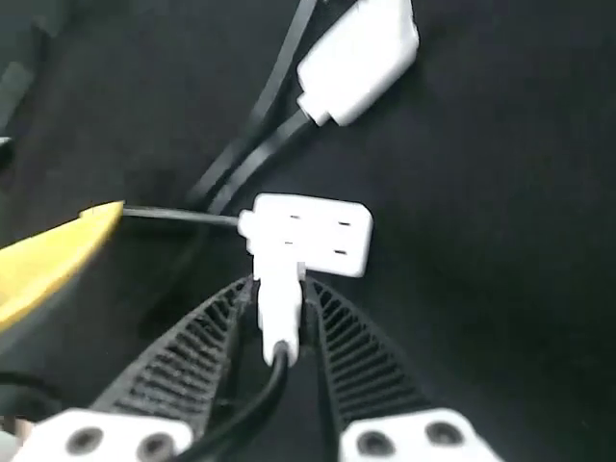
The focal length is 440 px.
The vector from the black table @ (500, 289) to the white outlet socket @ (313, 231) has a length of 8 cm.
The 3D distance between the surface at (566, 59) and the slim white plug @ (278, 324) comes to 17 cm.
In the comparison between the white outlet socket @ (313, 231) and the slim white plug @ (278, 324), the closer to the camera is the slim white plug.
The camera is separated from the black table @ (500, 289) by 19 cm.
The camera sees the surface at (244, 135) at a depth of 21 cm.
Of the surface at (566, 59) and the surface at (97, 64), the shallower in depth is the surface at (566, 59).
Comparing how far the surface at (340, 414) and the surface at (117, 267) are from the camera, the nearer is the surface at (340, 414).
